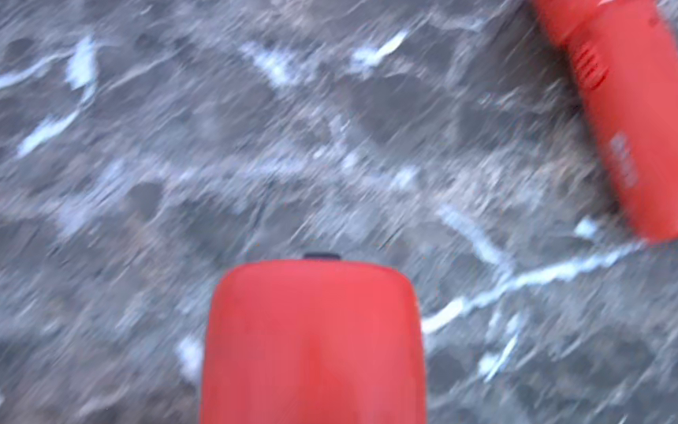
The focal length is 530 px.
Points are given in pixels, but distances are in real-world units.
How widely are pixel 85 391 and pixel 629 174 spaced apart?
23.6 cm

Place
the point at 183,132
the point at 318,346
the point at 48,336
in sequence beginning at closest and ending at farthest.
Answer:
1. the point at 318,346
2. the point at 48,336
3. the point at 183,132

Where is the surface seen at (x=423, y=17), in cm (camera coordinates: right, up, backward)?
(3.8, 8.2, -25.7)

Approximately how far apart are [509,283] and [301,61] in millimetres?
130

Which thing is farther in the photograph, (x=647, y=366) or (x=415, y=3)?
(x=415, y=3)

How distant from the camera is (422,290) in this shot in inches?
8.92

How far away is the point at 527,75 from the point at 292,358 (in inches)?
8.54

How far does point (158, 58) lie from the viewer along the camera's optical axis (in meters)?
0.242

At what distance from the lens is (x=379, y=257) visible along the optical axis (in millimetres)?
228

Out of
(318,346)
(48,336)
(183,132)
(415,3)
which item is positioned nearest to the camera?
(318,346)

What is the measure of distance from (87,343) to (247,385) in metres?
0.166

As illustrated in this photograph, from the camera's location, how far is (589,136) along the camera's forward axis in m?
0.250

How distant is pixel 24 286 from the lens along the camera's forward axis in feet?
0.698

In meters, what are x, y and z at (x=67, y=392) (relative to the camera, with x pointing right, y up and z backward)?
(-0.112, -0.069, -0.204)

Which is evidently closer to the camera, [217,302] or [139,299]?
[217,302]

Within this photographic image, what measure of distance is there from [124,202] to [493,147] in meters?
0.164

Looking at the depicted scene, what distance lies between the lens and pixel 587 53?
23.1 cm

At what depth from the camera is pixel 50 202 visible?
0.729 feet

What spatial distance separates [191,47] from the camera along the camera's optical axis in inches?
9.62

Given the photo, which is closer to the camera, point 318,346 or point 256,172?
point 318,346

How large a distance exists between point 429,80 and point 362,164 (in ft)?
0.159

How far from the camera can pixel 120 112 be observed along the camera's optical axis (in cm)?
23.4

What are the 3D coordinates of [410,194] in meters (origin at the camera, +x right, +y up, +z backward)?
(0.030, 0.006, -0.236)
